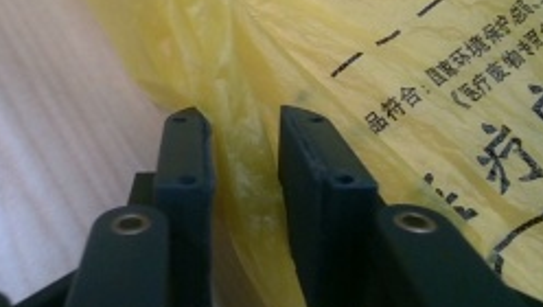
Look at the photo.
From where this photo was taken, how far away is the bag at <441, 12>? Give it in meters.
0.139 meters
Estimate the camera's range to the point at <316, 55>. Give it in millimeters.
121 millimeters
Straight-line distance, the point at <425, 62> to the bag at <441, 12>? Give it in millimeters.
21 millimeters
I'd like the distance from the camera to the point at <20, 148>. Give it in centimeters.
10.5 centimeters
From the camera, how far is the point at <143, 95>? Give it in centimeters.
9.8 centimeters
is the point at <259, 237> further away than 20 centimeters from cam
no
